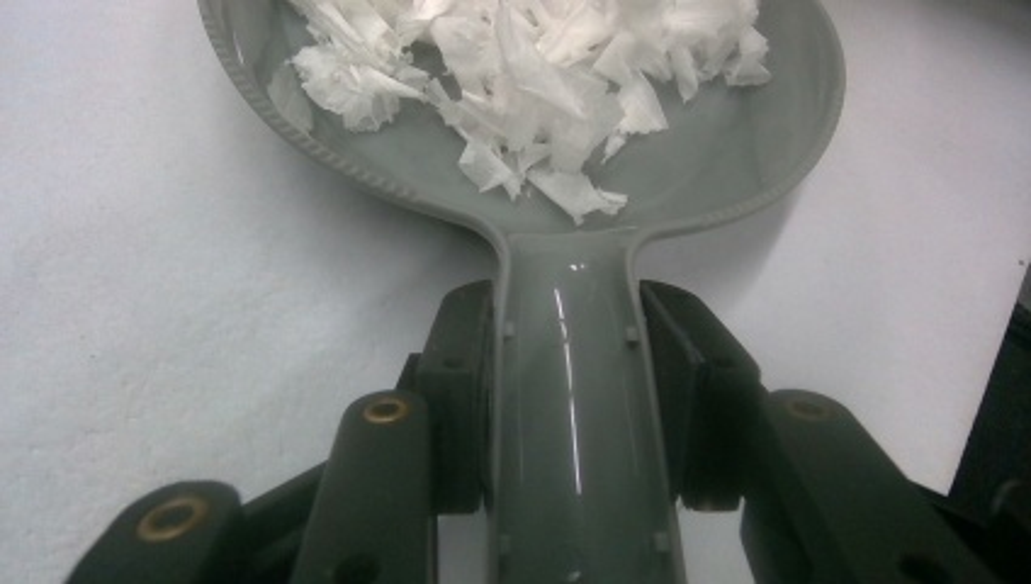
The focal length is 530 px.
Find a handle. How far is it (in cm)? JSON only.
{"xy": [582, 507], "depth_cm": 7.3}
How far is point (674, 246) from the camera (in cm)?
14.5
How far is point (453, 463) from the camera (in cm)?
7.3
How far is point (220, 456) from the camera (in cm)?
10.8
